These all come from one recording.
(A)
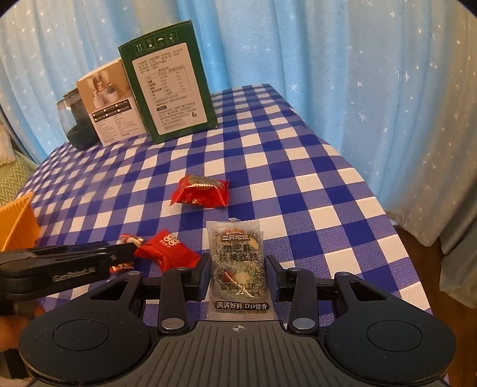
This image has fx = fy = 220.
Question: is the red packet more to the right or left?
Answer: Left.

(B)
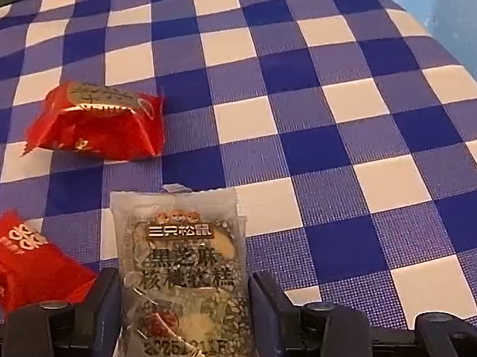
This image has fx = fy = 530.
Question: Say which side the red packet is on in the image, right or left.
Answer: Left.

